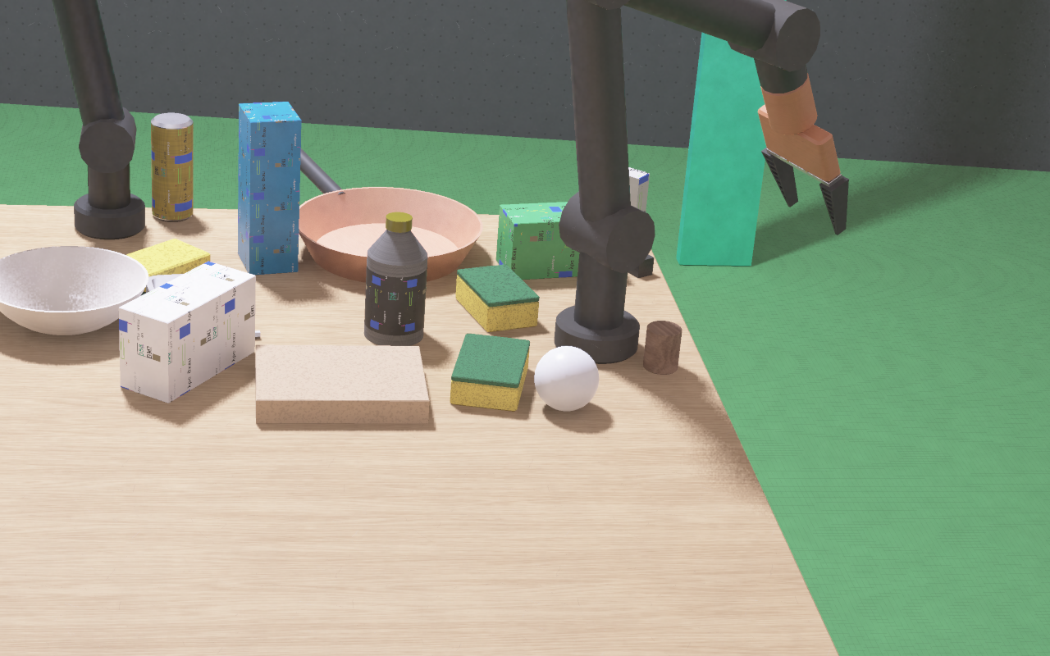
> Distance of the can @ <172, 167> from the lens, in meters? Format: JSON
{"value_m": 2.45}
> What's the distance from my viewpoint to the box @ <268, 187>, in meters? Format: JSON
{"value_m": 2.31}
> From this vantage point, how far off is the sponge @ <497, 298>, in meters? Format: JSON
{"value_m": 2.25}
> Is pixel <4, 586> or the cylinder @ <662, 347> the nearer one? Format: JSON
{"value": "pixel <4, 586>"}
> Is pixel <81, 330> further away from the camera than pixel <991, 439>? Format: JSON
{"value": false}
